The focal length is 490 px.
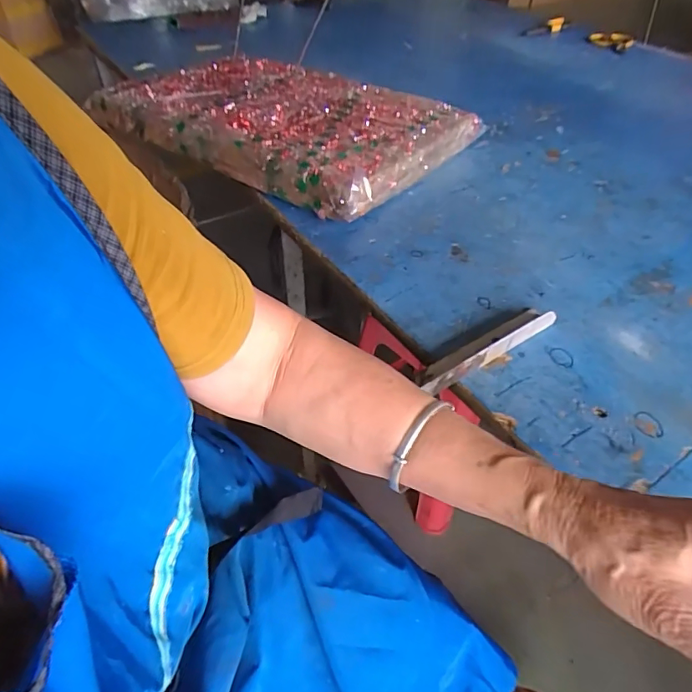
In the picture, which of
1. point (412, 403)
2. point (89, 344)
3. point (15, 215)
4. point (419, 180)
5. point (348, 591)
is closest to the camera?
point (15, 215)

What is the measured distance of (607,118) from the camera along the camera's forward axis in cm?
93.3

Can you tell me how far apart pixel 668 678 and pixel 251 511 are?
31.62 inches

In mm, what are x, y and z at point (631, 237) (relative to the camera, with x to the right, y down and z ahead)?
(368, -139, 636)

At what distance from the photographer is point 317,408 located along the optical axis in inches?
12.09

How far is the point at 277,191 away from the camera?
0.637m

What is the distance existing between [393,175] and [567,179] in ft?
0.977

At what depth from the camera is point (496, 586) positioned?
98.0cm

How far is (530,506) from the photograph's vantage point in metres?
0.248

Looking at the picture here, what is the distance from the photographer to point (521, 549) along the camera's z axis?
104.5 cm

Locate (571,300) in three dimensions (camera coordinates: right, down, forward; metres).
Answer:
(0.244, -0.049, 0.535)

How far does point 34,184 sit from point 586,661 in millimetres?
1041

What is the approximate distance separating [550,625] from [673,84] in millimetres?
1165

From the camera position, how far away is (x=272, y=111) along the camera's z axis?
713 millimetres

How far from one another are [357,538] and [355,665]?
0.342 ft

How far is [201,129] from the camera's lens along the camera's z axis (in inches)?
26.67

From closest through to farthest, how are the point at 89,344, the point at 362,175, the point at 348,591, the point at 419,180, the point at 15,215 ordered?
the point at 15,215 → the point at 89,344 → the point at 348,591 → the point at 362,175 → the point at 419,180

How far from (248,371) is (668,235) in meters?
0.609

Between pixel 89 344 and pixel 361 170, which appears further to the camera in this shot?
pixel 361 170

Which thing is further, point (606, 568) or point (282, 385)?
point (282, 385)

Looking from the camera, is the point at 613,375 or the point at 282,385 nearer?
the point at 282,385

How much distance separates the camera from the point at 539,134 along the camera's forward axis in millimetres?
856

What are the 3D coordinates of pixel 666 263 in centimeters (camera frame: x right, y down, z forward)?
(38.6, -9.9, 59.4)
